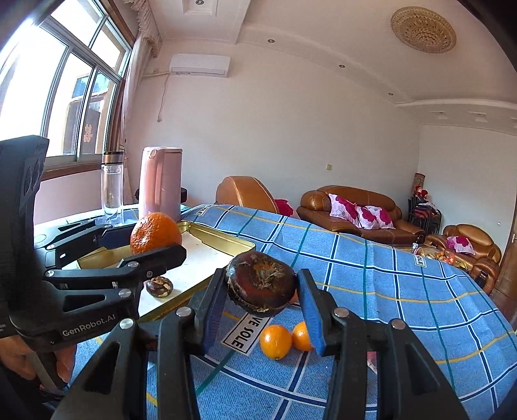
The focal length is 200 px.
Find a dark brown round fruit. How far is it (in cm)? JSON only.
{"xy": [261, 283], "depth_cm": 10.1}
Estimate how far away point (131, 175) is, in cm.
221.7
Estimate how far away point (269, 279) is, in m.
0.104
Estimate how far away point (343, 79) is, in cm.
243.9
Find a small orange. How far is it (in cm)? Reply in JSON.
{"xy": [275, 337], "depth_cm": 18.6}
